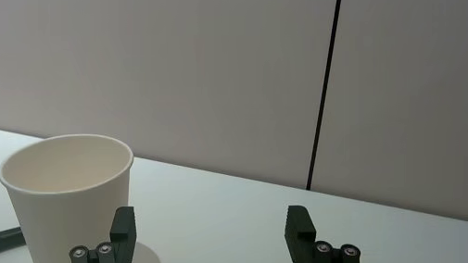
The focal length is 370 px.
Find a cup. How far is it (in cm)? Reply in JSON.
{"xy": [66, 181], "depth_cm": 29.8}
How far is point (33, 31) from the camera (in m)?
0.504
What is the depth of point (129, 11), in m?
0.441
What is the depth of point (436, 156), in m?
0.379
